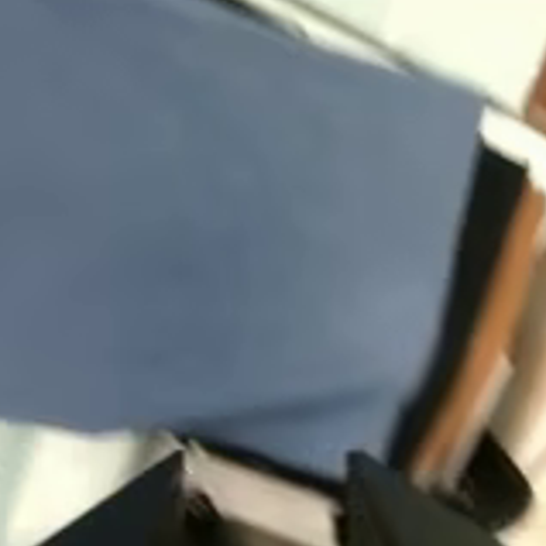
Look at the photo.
Q1. the depth at point <382, 479>?
A1. About 17.2 cm.

Q2. which one closer to camera, point <527, 448> or point <434, 46>?
A2. The closer one is point <434, 46>.

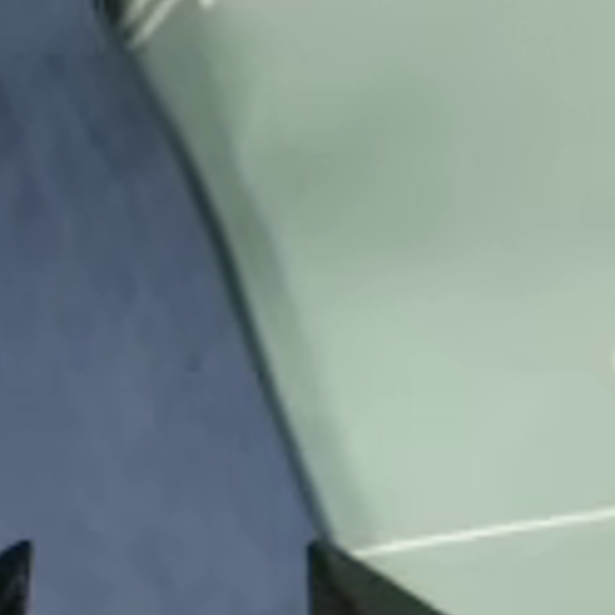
Q3. the depth at point <592, 572>?
A3. About 23.0 cm.

Q4. which one closer to camera, point <612, 324> or point <240, 344>?
A4. The closer one is point <612, 324>.

